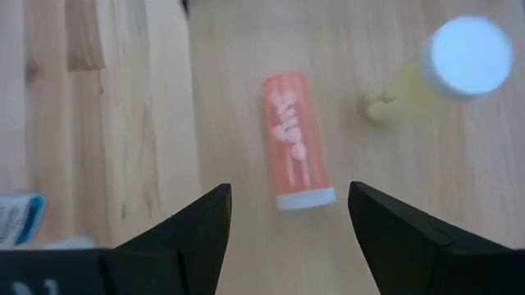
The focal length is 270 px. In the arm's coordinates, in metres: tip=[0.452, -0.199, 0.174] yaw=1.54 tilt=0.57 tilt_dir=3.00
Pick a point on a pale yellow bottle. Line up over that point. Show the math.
Pale yellow bottle: pixel (447, 70)
Spot straight below the gripper: (284, 196)
Gap right in the image ≈ 0.045 m
Gap up in the image ≈ 0.038 m
Image right, in the arm's axes = (cos(yaw), sin(yaw)) = (cos(1.54), sin(1.54)) = (0.031, 1.000)
Image up, in the arm's axes = (-sin(yaw), cos(yaw)) = (-1.000, 0.031)
Move = gap right * image right + gap up * image up = 0.045 * (0.031, 1.000) + 0.038 * (-1.000, 0.031) = (-0.037, 0.046) m
Goal = tip + move = (0.452, -0.199) + (-0.037, 0.046) = (0.415, -0.153) m
Length of the move = sqrt((-0.037)^2 + 0.046^2) = 0.059 m
Lined up already (within 0.02 m)? 0.059 >= 0.02, so no
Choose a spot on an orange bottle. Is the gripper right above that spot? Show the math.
Orange bottle: pixel (296, 152)
Spot straight below the gripper: (284, 196)
Gap right in the image ≈ 0.006 m
Gap up in the image ≈ 0.023 m
Image right, in the arm's axes = (cos(yaw), sin(yaw)) = (cos(1.54), sin(1.54)) = (0.031, 1.000)
Image up, in the arm's axes = (-sin(yaw), cos(yaw)) = (-1.000, 0.031)
Move = gap right * image right + gap up * image up = 0.006 * (0.031, 1.000) + 0.023 * (-1.000, 0.031) = (-0.023, 0.007) m
Goal = tip + move = (0.452, -0.199) + (-0.023, 0.007) = (0.429, -0.192) m
Length of the move = sqrt((-0.023)^2 + 0.007^2) = 0.024 m
Lined up (within 0.02 m)? 0.024 >= 0.02, so no
